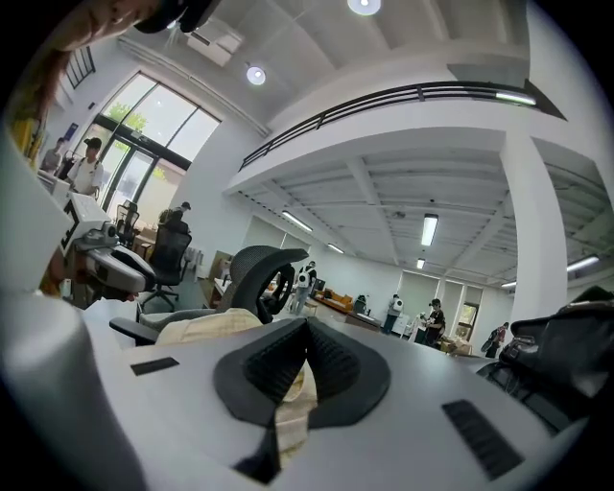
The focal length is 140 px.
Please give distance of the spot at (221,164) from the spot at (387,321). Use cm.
Estimated: 791.8 cm.
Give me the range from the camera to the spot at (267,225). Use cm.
About 526.3 cm.
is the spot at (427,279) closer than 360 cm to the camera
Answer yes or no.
No
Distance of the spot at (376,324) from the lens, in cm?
Around 298.6 cm.
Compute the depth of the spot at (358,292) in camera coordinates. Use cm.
I'd say 605.6 cm.
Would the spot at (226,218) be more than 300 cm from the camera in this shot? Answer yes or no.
Yes
